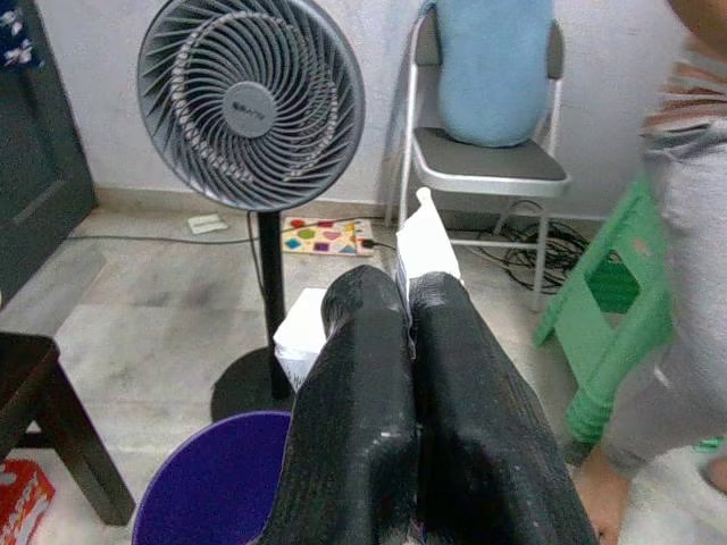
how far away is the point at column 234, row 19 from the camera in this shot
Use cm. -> 48.2 cm
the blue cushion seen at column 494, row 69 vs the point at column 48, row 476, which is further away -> the blue cushion seen at column 494, row 69
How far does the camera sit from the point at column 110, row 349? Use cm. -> 103.0 cm
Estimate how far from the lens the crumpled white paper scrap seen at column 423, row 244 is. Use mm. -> 97 mm
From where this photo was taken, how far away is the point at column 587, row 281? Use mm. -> 1016 mm
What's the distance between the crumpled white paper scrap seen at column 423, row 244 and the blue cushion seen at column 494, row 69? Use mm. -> 1179 mm
